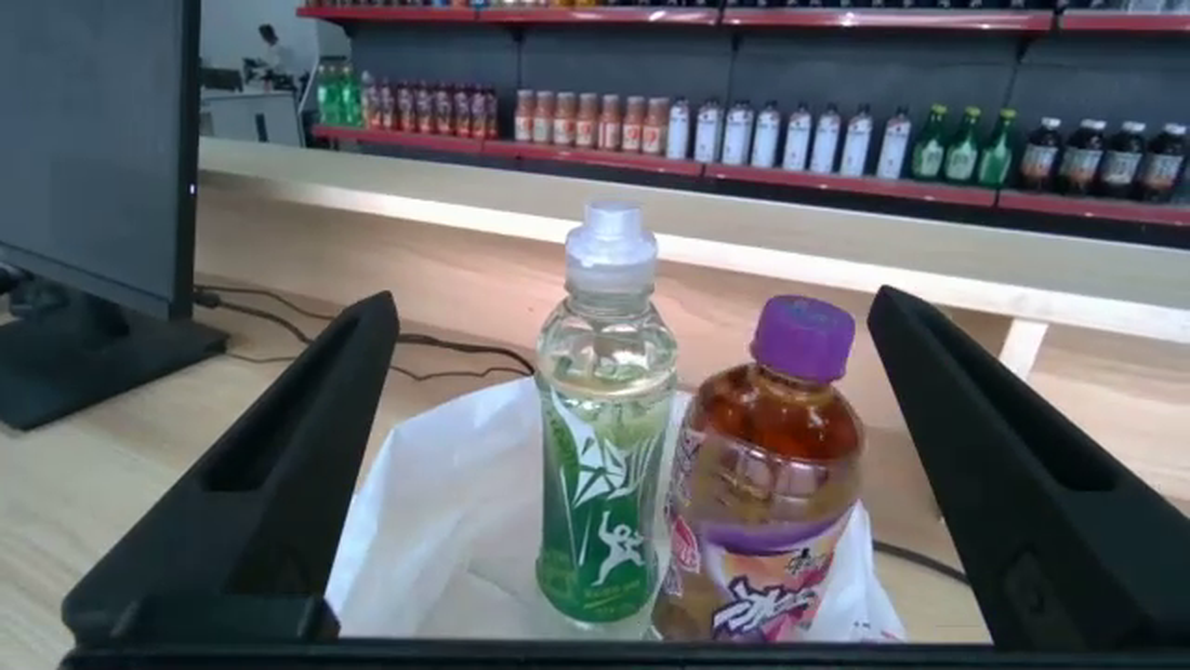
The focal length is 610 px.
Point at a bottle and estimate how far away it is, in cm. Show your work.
Pixel: (605, 343)
Opposite edges: (542, 414), (668, 414)
Size in the image = 668 - 542 = 126 px
Actual size: about 5.1 cm
Depth = focal length * actual size / size in the image = 610 * 5.1 / 126 = 24.7 cm
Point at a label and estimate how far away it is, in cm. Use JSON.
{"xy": [889, 160], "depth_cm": 165.7}
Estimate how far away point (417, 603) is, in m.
0.302
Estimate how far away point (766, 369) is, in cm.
16.5
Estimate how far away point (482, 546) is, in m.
0.333
